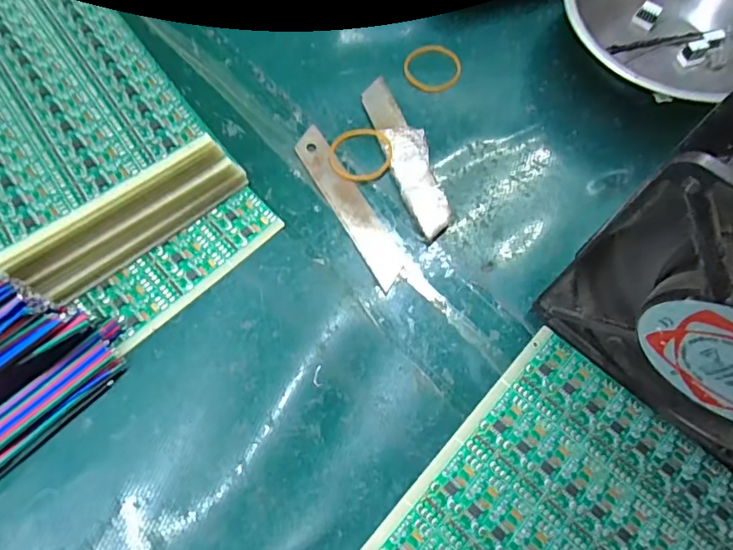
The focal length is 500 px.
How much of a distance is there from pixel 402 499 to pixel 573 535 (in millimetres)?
68

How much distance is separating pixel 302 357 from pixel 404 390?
0.154 ft

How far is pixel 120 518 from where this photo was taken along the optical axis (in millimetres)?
200

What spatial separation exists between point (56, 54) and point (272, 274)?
150 millimetres

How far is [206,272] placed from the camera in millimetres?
237

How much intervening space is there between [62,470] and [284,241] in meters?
0.14

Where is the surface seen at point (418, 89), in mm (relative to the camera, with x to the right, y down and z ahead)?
(29, -105, 280)

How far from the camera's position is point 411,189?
248 mm

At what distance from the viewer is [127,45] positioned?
24.0 cm

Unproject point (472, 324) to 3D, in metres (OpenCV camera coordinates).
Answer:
(0.049, 0.023, 0.230)

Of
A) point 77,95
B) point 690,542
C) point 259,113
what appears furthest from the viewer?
point 259,113

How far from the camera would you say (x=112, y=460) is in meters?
0.21

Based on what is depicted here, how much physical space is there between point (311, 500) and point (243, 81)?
22.2cm

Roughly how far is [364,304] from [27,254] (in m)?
0.14

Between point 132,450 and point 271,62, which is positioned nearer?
point 132,450

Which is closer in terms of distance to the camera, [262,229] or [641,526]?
[641,526]

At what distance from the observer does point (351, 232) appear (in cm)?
24.5

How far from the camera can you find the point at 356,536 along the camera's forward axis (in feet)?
0.64

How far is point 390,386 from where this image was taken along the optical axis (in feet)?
0.71

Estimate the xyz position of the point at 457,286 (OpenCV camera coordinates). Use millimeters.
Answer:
(44, 5, 238)

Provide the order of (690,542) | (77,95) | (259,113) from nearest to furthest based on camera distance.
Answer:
1. (690,542)
2. (77,95)
3. (259,113)

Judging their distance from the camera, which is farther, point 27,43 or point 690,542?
point 27,43

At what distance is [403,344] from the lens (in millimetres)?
225
